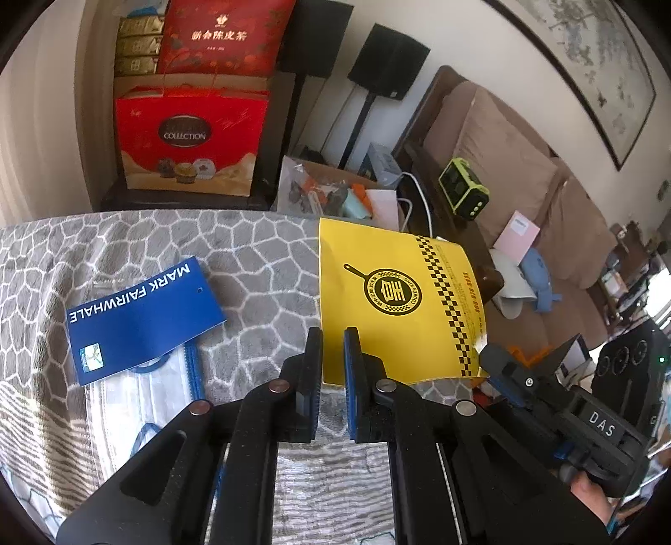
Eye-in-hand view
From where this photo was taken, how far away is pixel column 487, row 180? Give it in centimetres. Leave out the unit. 69
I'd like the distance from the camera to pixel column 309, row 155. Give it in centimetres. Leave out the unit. 86
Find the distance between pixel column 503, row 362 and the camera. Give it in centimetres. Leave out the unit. 13
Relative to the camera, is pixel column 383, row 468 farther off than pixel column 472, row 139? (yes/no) no
